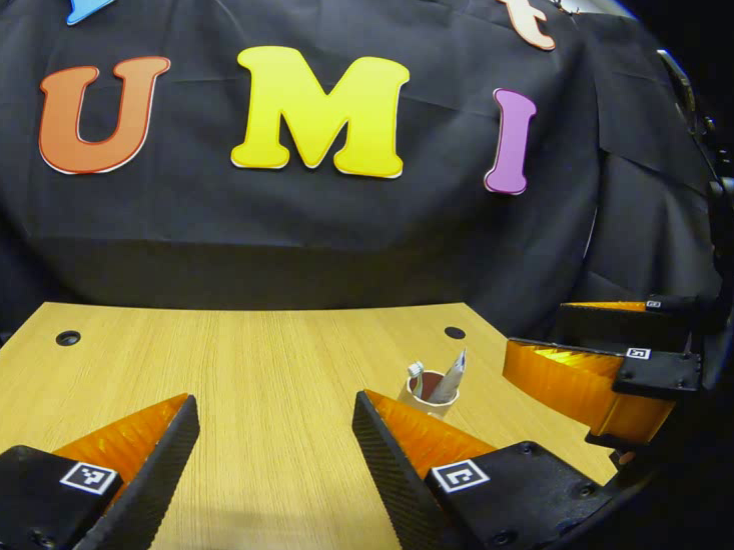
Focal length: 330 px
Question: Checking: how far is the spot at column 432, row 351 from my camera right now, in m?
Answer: The depth is 0.749 m.

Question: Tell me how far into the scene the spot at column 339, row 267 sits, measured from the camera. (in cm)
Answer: Estimated at 79.7 cm.

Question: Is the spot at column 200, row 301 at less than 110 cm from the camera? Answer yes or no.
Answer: yes

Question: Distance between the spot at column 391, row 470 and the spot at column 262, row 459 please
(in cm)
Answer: That's roughly 36.6 cm.

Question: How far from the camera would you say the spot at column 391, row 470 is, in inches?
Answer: Around 3.6 in.

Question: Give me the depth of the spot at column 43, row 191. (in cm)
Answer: 42.3 cm from the camera.

